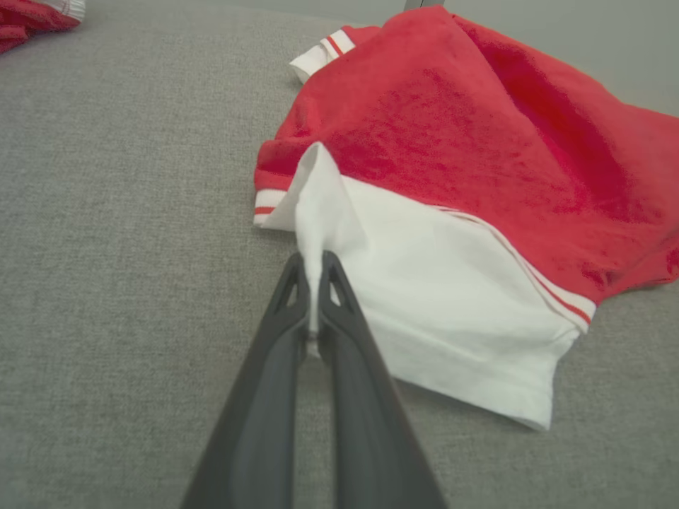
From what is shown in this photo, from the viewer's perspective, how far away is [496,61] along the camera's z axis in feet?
0.796

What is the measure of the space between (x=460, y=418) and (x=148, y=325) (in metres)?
0.124

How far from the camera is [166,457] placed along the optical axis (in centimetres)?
10.5

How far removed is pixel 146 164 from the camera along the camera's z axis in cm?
15.9

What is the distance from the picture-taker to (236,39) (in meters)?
0.263

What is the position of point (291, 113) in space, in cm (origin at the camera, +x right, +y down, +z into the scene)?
(-2.4, -7.1, 17.0)

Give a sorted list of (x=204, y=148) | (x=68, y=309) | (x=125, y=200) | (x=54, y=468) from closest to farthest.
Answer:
(x=54, y=468) < (x=68, y=309) < (x=125, y=200) < (x=204, y=148)

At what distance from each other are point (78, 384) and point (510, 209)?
0.656ft

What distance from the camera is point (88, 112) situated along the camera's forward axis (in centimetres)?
17.2

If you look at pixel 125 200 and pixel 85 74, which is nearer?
pixel 125 200

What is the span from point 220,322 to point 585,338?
16.4 cm

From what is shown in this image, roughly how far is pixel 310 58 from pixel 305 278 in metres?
0.194

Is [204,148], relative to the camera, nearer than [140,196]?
No

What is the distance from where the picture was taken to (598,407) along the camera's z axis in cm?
15.7

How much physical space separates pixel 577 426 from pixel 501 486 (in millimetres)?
44

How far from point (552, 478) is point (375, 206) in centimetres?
12.3

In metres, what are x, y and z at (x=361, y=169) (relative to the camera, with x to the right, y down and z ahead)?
(0.010, -0.040, 0.164)

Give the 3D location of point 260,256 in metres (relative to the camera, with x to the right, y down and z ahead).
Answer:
(-0.034, 0.001, 0.147)

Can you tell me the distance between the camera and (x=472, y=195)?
178mm

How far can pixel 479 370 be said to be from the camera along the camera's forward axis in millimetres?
140

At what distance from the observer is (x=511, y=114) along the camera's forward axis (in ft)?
0.611

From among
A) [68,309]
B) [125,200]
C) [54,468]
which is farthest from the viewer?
[125,200]

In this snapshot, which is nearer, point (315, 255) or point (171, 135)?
point (315, 255)
